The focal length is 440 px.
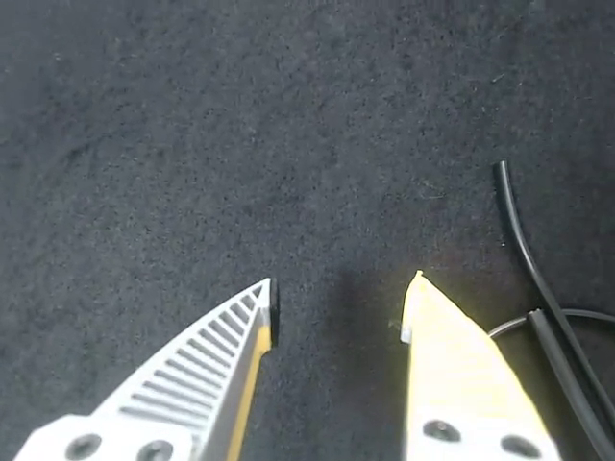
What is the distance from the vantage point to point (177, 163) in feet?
0.542

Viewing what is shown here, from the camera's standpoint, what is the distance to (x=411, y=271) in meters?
0.154

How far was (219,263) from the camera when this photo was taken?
0.528 ft

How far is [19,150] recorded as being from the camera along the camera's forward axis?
0.560ft

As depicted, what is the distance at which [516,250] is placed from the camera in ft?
0.498

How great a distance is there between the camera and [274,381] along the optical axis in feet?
0.511

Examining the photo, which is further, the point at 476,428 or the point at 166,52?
the point at 166,52

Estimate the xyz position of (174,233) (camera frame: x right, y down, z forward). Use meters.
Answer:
(-0.046, 0.003, 0.163)

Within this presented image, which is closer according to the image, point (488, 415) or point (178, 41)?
point (488, 415)

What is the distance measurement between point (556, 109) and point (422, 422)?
12.9 centimetres

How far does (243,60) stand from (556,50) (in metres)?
0.113

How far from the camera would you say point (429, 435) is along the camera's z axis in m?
0.073

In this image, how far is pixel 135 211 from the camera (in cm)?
16.5

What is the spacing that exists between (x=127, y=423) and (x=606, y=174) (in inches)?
6.46

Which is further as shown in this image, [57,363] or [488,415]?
[57,363]

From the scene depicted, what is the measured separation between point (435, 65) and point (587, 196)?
0.070m

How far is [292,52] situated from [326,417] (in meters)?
0.133

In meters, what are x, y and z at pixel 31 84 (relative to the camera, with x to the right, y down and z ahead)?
(-0.104, -0.055, 0.172)

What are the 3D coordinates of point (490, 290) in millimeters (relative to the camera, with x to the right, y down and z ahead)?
(67, 23, 152)

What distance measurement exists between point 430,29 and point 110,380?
0.570 feet

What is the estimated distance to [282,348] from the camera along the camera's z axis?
157 mm
